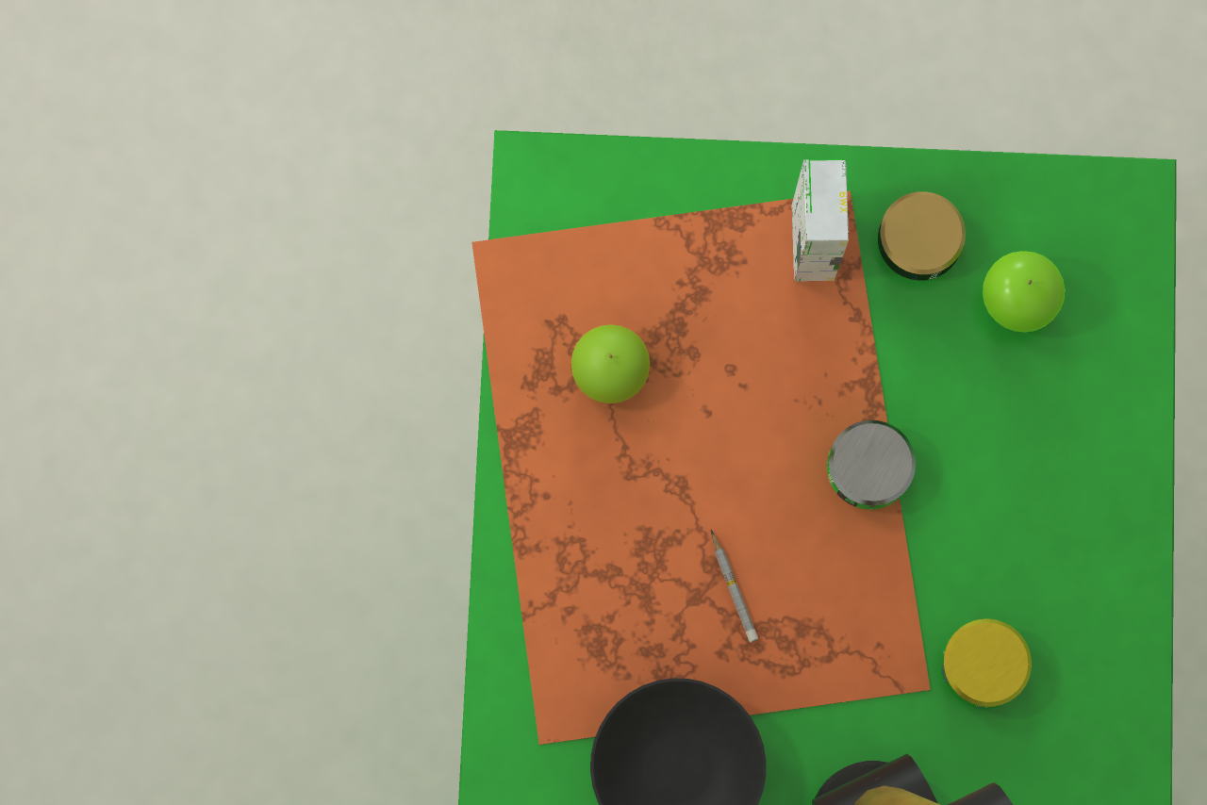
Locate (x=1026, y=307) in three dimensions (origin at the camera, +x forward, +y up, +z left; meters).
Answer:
(2.669, 0.093, -0.413)

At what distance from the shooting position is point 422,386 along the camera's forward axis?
11.587 feet

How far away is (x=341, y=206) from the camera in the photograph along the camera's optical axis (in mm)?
3575

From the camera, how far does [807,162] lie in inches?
101.84

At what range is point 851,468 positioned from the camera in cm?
267.2

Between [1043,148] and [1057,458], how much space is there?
3.175ft

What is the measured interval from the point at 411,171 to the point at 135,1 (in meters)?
0.437

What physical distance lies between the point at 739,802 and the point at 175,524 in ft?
3.707

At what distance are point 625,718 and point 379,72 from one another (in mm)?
1260

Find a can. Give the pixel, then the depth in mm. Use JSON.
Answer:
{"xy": [921, 236], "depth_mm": 2716}

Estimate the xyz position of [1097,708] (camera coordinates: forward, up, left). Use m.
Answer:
(2.667, -0.299, -0.482)

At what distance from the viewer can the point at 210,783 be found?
344.0cm

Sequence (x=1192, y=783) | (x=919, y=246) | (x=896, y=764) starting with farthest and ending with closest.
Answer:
(x=1192, y=783) → (x=919, y=246) → (x=896, y=764)

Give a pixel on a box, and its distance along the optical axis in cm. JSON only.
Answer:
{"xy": [819, 220], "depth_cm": 257.7}

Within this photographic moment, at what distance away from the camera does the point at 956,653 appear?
2642mm

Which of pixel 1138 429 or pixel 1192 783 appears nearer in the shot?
pixel 1138 429

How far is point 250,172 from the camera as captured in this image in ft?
11.756

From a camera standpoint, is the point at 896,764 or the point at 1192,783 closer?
the point at 896,764

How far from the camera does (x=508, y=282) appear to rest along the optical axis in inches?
107.96
